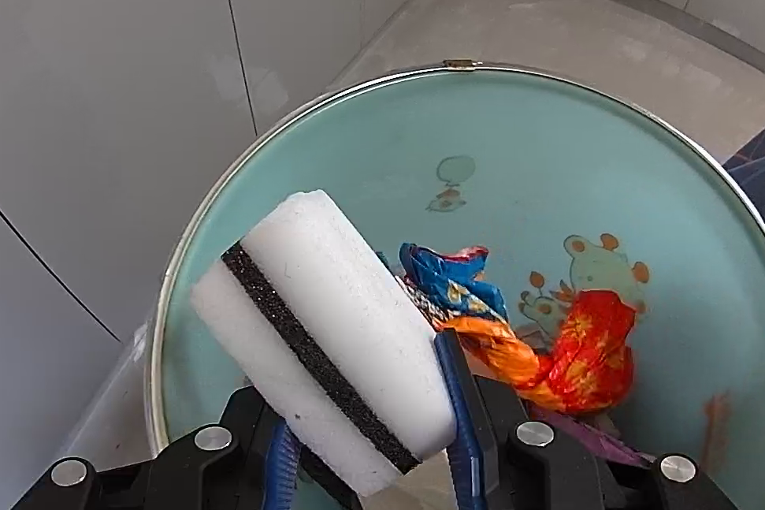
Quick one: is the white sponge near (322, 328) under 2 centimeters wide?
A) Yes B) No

B

